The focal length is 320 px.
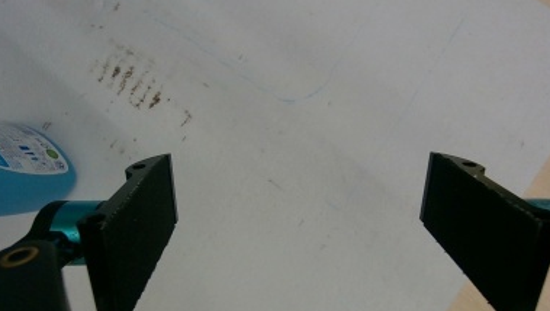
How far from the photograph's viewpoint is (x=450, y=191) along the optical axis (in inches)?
3.69

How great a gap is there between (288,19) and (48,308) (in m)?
0.280

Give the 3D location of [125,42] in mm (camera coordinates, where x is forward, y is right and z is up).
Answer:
(281, -137, 103)

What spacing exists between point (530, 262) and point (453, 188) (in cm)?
2.8

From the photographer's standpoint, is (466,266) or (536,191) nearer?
(466,266)

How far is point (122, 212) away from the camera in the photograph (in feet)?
0.229

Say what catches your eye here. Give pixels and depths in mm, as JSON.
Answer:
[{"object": "bottle", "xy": [9, 173], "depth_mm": 204}]

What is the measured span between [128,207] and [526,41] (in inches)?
13.58

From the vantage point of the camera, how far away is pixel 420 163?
0.276m

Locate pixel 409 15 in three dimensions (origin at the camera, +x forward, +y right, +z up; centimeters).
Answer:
(28.1, 12.0, 12.4)

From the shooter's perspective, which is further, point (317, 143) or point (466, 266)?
point (317, 143)

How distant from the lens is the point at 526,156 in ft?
0.902

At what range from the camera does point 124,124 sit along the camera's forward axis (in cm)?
27.9

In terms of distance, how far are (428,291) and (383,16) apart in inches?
9.49

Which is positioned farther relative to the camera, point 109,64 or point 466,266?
point 109,64

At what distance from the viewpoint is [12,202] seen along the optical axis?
21.2 centimetres

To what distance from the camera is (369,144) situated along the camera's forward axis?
0.277m

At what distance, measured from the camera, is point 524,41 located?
0.279 metres
